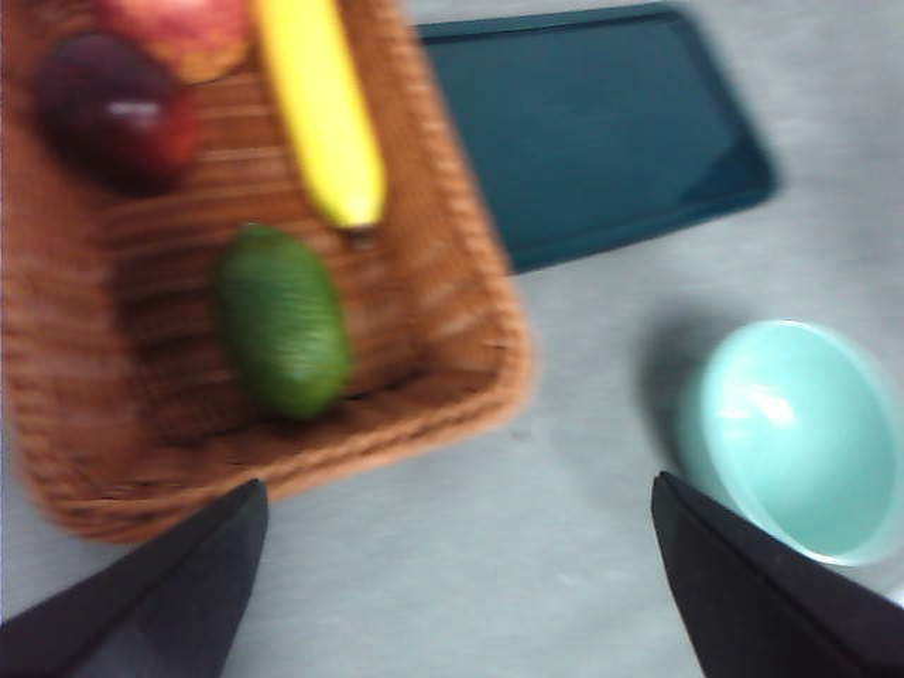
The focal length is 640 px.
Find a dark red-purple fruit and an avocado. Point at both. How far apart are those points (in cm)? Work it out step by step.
Dark red-purple fruit: pixel (115, 109), depth ≈ 25.4 cm
Avocado: pixel (283, 322), depth ≈ 25.9 cm
Gap in the image plane ≈ 10.6 cm
Depth gap = 25.9 − 25.4 = 0.5 cm
Distance = √(gap in the image plane² + depth gap²) = √(10.6² + 0.5²) = 10.6 cm
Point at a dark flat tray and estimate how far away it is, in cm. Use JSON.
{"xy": [592, 127], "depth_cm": 40.5}
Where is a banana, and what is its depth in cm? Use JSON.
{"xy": [322, 106], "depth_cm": 30.3}
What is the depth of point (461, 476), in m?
0.316
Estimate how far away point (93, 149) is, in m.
0.263
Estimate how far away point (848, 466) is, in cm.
35.7
